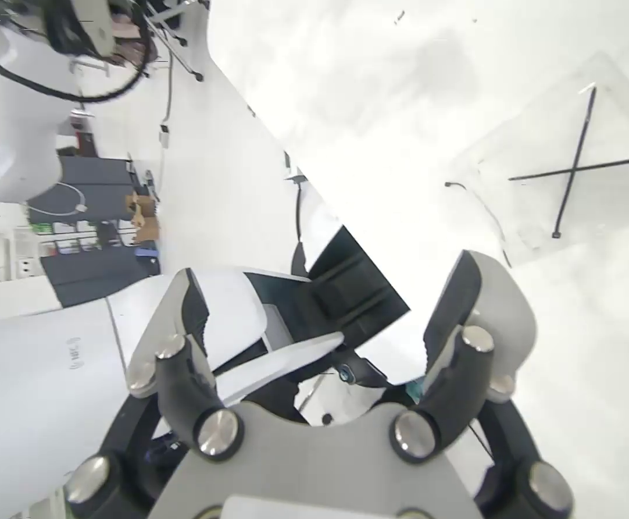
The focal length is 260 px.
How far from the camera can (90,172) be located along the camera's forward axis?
360.6 centimetres

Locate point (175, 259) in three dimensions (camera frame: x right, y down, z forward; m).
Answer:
(-2.000, -0.012, 3.793)

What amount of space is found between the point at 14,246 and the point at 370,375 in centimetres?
501.1

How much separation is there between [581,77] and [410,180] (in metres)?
0.136

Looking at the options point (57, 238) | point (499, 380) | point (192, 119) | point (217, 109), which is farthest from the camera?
point (57, 238)

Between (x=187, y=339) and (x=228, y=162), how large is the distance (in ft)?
7.386

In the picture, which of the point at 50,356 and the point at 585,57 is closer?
the point at 585,57

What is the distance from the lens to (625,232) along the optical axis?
0.165 metres

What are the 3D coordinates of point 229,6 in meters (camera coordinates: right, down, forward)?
(-0.155, -0.465, 0.461)

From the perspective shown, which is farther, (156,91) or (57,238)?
(57,238)

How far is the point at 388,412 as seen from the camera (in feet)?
0.203

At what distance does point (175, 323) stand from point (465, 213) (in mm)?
248

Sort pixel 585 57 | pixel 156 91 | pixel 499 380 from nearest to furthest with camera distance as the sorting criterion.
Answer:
1. pixel 499 380
2. pixel 585 57
3. pixel 156 91

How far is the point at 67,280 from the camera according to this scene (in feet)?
11.278

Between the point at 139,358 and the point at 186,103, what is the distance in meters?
3.174

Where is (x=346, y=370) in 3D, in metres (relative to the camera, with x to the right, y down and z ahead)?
(0.108, 0.361, 0.858)

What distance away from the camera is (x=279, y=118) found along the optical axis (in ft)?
1.359

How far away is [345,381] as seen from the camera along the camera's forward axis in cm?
86.3

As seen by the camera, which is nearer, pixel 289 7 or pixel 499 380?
pixel 499 380

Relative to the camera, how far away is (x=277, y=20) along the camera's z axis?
37.7 centimetres

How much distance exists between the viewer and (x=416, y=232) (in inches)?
10.86

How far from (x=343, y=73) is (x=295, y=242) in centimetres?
128.1

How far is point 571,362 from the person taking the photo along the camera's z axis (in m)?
0.200
